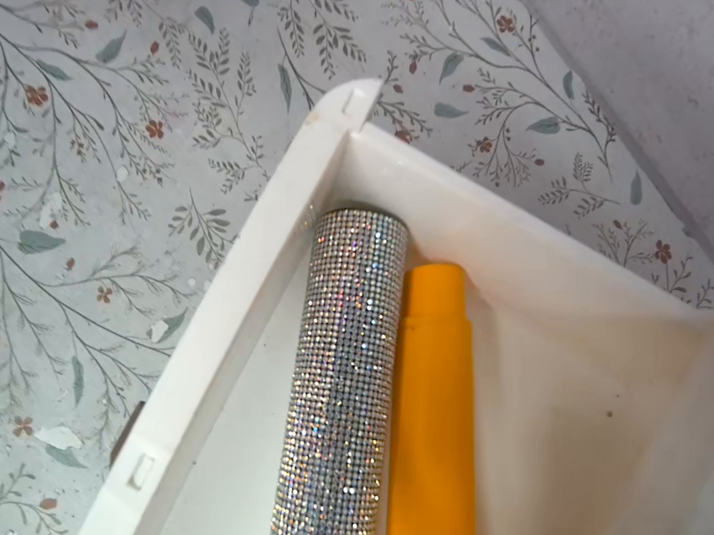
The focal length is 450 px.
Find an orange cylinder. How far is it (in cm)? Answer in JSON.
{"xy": [432, 427], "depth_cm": 17.5}
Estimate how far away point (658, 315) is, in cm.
17.7
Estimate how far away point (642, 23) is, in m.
0.38
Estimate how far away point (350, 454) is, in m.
0.16
